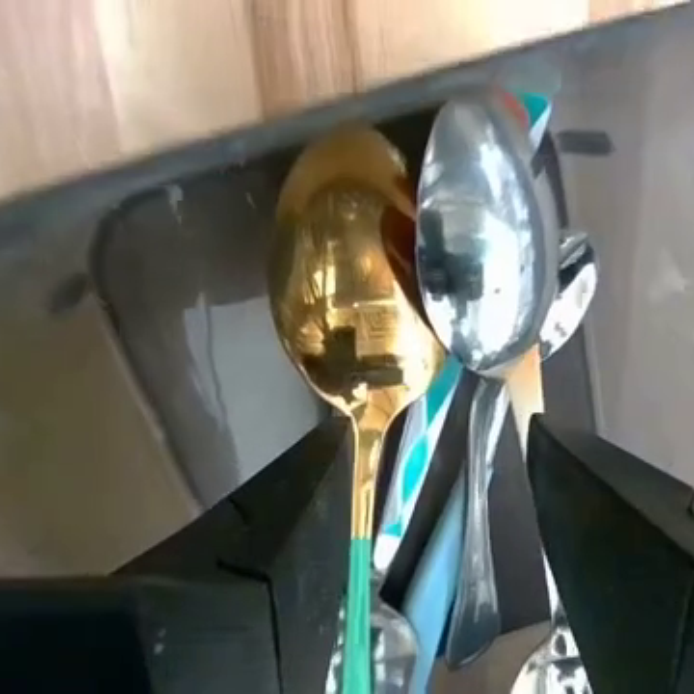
Find the gripper displacement, left-right and up-down in the camera view, that aligns it with the silver spoon at pixel (477, 606).
right by 0.016 m; down by 0.095 m
